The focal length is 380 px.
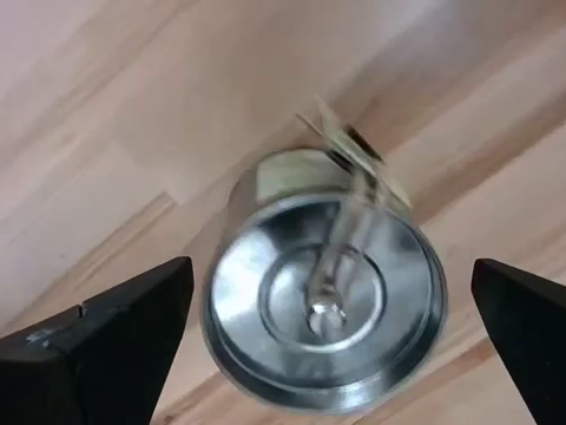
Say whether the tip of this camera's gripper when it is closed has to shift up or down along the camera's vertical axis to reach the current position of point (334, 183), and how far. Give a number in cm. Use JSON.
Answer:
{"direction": "up", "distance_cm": 2.9}

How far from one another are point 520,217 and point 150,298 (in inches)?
8.22

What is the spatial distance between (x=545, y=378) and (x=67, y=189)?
21.1 centimetres

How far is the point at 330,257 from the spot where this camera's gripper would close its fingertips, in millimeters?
7

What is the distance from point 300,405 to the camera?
127 mm

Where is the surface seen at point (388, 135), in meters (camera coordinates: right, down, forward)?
(0.054, -0.040, 0.194)

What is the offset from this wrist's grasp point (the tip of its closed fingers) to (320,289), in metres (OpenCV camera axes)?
(-0.003, 0.004, 0.006)

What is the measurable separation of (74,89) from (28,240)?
0.281 feet

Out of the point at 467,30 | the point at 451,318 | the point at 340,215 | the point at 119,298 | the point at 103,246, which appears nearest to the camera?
the point at 119,298

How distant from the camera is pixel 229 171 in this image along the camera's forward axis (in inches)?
7.83

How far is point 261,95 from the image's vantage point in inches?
7.35

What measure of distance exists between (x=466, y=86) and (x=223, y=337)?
6.47 inches

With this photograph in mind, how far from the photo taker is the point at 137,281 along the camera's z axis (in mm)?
90

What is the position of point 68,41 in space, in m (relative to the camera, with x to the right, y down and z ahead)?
(-0.097, -0.078, 0.177)

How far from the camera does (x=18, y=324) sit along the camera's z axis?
0.737ft

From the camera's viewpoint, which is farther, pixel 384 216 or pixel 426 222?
pixel 426 222

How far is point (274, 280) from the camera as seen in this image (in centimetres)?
11.3

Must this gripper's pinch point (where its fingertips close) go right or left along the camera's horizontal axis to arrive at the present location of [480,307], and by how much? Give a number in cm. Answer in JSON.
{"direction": "right", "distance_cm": 3.8}

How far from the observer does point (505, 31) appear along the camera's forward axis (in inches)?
7.05

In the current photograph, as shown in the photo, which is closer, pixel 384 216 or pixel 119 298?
pixel 119 298

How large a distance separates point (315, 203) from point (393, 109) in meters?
0.11

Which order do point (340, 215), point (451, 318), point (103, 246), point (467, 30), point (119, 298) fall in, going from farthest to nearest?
1. point (451, 318)
2. point (103, 246)
3. point (467, 30)
4. point (340, 215)
5. point (119, 298)

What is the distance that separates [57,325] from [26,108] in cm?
15.9

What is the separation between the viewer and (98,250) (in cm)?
21.1

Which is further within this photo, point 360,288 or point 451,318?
point 451,318

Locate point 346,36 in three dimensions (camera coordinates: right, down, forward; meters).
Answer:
(0.030, -0.083, 0.179)

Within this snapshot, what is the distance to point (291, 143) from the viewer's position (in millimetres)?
195
